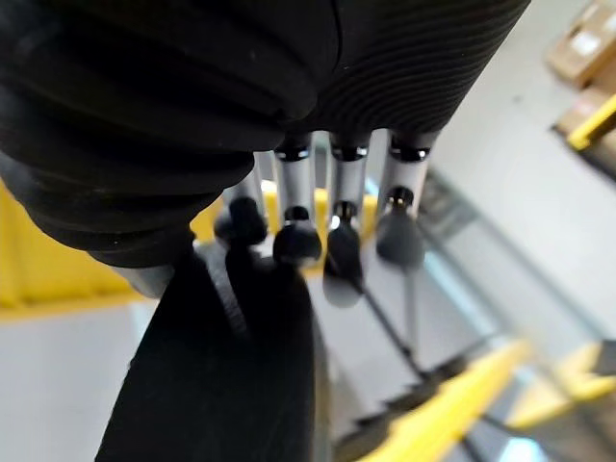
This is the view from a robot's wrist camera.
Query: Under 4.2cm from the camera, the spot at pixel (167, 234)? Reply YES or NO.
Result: NO.
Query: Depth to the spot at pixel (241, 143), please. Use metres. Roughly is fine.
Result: 0.07m or so.
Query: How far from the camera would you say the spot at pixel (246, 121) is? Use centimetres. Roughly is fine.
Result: 6cm, roughly.
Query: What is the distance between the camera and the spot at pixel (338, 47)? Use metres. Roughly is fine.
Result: 0.06m, roughly.
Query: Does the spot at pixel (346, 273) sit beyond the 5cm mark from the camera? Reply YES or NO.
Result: YES.
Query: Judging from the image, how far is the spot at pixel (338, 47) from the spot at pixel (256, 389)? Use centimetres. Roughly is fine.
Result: Best guess: 9cm.
